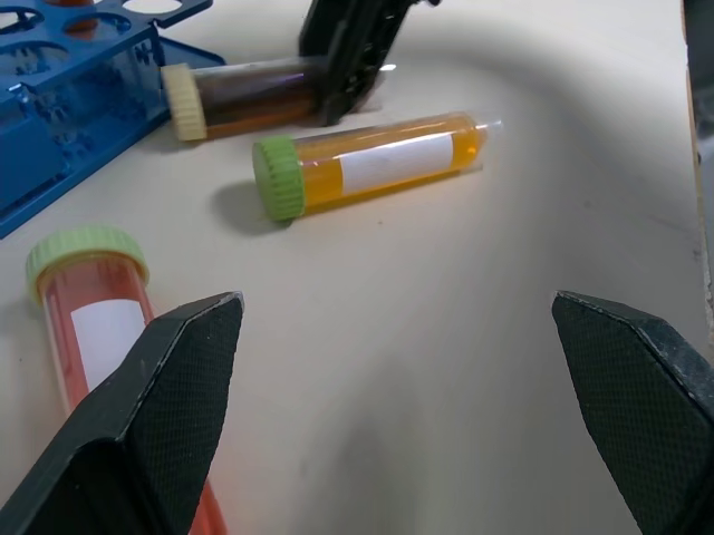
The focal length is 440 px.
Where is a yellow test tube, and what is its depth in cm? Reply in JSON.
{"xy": [308, 175], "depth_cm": 18.3}
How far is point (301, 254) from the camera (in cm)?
18.8
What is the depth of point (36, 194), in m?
0.190
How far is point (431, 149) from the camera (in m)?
0.205
